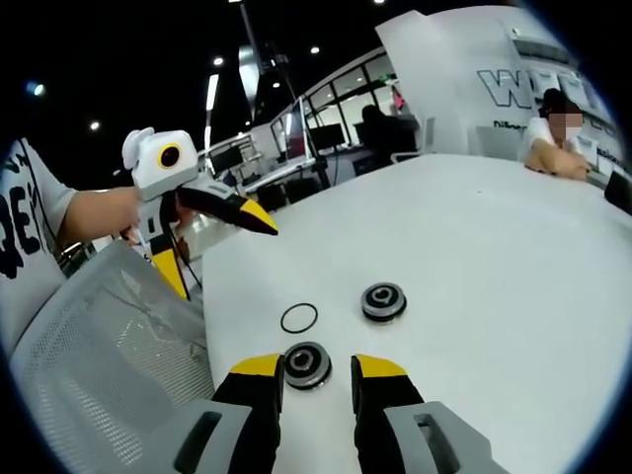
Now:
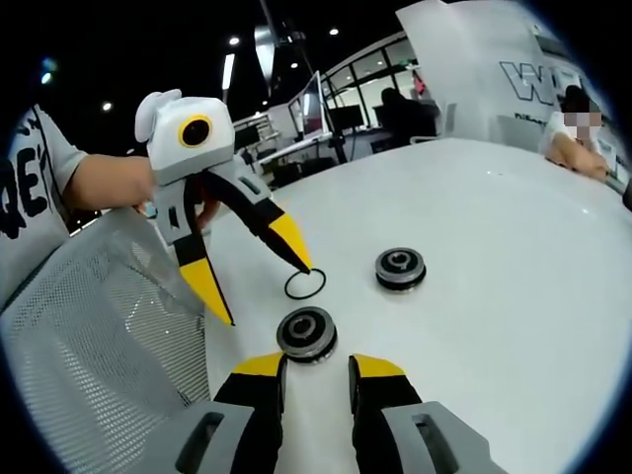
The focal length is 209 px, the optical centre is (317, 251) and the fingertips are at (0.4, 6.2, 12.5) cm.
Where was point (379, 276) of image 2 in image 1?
[365, 311]
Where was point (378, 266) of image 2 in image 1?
[364, 301]
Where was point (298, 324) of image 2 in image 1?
[298, 358]
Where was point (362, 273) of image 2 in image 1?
[350, 306]
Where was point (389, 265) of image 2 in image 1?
[373, 301]
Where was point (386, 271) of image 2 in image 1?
[371, 306]
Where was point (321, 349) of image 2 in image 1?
[319, 378]
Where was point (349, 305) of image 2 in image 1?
[339, 336]
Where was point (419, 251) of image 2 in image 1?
[399, 284]
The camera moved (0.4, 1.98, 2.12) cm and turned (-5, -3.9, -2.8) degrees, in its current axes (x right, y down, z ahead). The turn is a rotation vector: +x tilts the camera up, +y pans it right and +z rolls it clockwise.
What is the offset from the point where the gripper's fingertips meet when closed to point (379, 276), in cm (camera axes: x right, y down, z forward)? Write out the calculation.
Match in image 1: (365, 311)
Lens distortion: too large to triangulate
Depth by eye: about 16.4 cm
Right of the camera = (x - centre x) * depth / focal length = (379 - 317) * 16.4 / 209 = 4.9 cm
Down from the camera = (y - centre y) * depth / focal length = (276 - 251) * 16.4 / 209 = 2.0 cm
From the fingertips = (right, down, depth) - fingertips = (4.9, 2.0, 16.4) - (0.4, 6.2, 12.5) = (4.5, -4.2, 3.9) cm
Between the fingers? no
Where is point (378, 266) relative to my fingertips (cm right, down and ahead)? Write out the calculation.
Match in image 1: (364, 301)
Lens distortion: too large to triangulate
Depth by eye: about 16.6 cm
Right of the camera: about 5.0 cm
Down from the camera: about 1.2 cm
From the fingertips = (right, down, depth) - fingertips = (5.0, 1.2, 16.6) - (0.4, 6.2, 12.5) = (4.6, -5.0, 4.1) cm
Between the fingers? no
